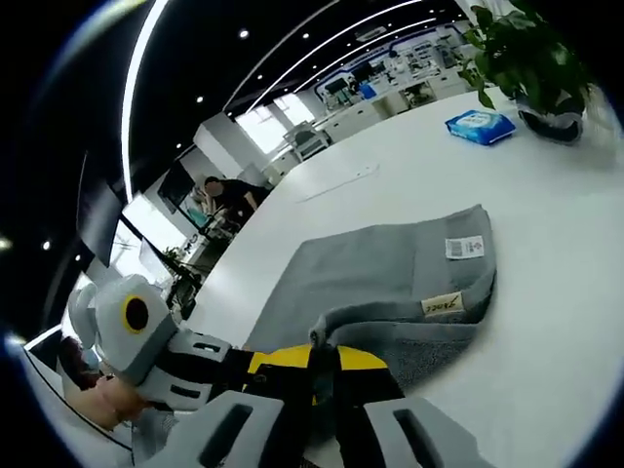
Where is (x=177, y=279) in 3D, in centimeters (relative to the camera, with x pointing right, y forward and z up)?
(-64.8, 76.1, -14.4)

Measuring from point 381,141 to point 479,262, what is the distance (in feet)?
2.042

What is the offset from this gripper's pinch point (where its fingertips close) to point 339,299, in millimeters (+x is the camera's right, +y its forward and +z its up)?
(15, 144, -16)

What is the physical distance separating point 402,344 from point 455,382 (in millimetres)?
66

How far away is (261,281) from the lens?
45.3cm

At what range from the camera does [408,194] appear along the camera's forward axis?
1.124 feet

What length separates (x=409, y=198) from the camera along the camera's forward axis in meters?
0.333

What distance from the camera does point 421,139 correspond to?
1.532ft

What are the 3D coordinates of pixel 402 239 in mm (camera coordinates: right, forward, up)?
(116, 276, 12)

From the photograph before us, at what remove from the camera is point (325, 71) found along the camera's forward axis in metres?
4.419

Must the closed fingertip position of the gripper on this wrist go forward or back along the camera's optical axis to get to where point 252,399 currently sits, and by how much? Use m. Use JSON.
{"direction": "back", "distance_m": 0.078}

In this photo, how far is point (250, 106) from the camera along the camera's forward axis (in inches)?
156.82

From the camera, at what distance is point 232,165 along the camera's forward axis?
3.377 m

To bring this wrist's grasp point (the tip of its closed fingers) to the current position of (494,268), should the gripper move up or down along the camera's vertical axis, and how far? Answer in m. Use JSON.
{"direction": "up", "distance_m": 0.034}

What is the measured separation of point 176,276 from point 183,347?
834mm

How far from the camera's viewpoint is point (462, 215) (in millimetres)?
222

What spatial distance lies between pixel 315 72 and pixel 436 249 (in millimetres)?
6672

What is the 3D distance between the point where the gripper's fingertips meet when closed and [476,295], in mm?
128

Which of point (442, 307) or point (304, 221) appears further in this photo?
point (304, 221)

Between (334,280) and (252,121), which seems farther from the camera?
(252,121)

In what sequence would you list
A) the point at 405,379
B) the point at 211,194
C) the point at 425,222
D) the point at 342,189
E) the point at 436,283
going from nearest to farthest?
the point at 405,379 < the point at 436,283 < the point at 425,222 < the point at 342,189 < the point at 211,194

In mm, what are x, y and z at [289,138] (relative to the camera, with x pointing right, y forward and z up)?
(-439, 2545, 1511)

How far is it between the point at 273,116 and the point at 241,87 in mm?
1683

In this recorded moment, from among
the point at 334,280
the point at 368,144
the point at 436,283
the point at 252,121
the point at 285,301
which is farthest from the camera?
the point at 252,121

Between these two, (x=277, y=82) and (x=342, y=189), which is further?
(x=277, y=82)

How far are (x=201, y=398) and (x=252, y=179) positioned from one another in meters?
2.544

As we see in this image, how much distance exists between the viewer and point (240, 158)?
3374mm
